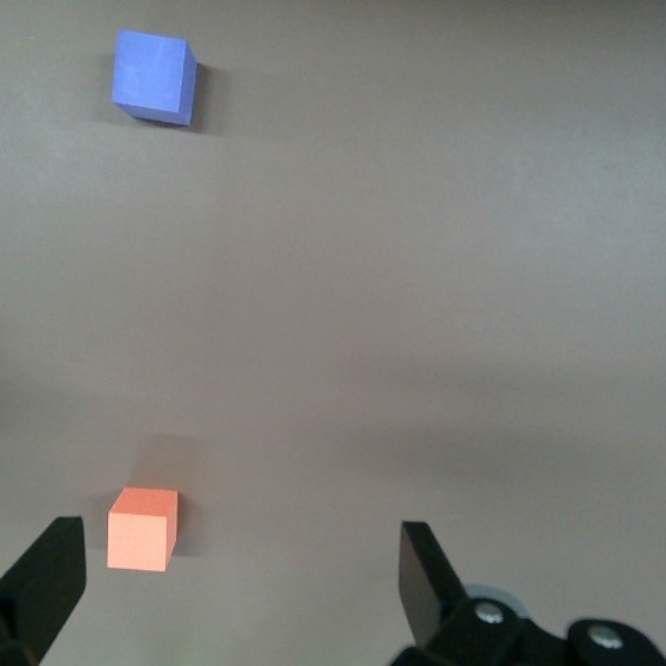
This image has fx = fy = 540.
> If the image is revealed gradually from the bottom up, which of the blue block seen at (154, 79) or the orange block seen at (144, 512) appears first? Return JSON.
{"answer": "the orange block"}
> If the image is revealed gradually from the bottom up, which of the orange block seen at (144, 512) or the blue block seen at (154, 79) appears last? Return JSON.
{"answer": "the blue block"}
